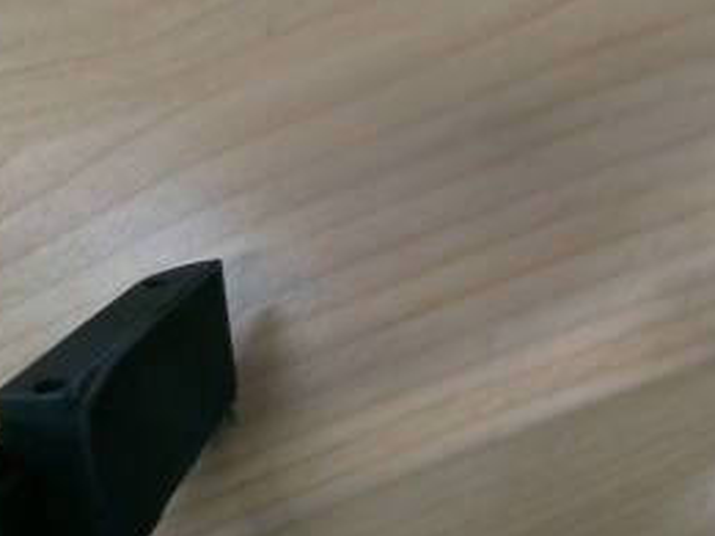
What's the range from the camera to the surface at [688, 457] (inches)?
The camera is 3.6 inches from the surface at [688, 457].
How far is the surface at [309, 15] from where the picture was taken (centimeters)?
About 12.3 centimeters from the camera.
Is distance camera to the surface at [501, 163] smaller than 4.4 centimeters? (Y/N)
N
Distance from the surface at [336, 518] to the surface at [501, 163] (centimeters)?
Roughly 6.8 centimeters.
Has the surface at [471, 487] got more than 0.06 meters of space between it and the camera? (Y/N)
Y
